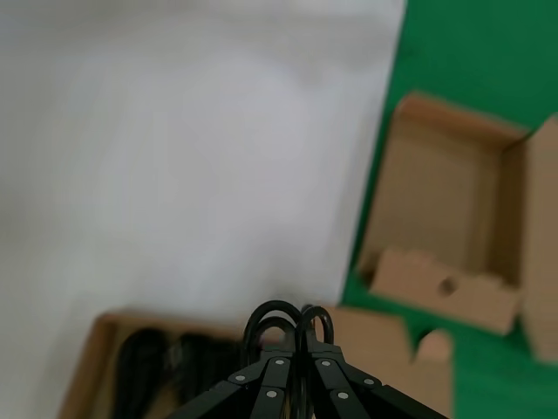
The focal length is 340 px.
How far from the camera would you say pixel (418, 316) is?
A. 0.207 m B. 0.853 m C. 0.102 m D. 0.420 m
D
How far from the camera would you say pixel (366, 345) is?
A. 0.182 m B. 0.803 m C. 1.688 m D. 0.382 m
D
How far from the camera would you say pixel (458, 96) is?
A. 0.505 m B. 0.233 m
A
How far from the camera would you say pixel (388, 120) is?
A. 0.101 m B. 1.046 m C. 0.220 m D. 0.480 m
D
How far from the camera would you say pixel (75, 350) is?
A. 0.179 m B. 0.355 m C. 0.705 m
B
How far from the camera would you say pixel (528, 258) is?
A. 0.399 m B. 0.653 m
A
